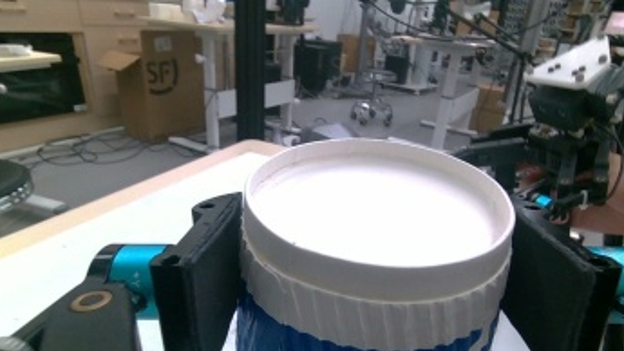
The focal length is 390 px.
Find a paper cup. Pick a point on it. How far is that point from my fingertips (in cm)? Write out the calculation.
Where the fingertips would meet: pixel (362, 242), depth ≈ 11.4 cm
Paper cup: pixel (378, 221), depth ≈ 8.8 cm
Forward = object depth - fingertip depth = 8.8 - 11.4 = -2.6 cm
Right of the fingertips ≈ 0.2 cm
Down from the fingertips ≈ -0.6 cm
Straight-line distance = √(forward² + right² + down²) = √((-2.6)² + 0.2² + (-0.6)²) = 2.7 cm
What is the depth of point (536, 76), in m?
0.307
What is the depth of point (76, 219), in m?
0.439
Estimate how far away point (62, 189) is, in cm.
188.1
